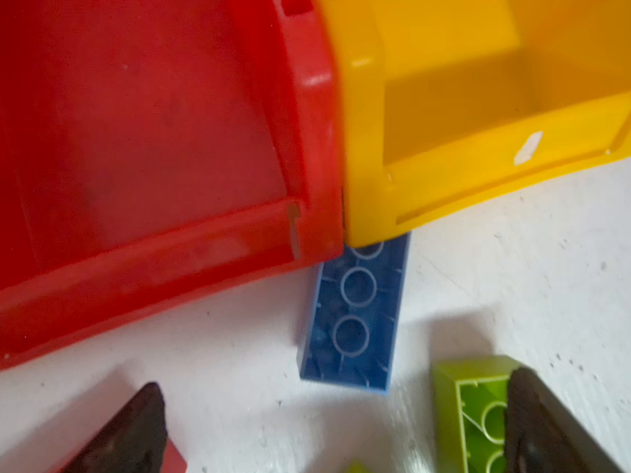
If a printed copy of the photo were rotated by 180 degrees twice, where would the red studded plastic brick seen at (177,470) be, right or left? Answer in JSON.
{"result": "left"}
Is a leftward sweep from the image centre the one that risks meeting the red studded plastic brick seen at (177,470)? Answer in JSON.
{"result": "yes"}
Which side edge, left or right, would the lime-green plastic brick seen at (472,421) leave the frame through if it took the longest horizontal path out? Answer in JSON.
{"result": "left"}
Sweeping your eyes across the image from right to left, which do you reach first, the long blue plastic brick seen at (352,323) or the lime-green plastic brick seen at (472,421)? Answer in JSON.
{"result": "the lime-green plastic brick"}
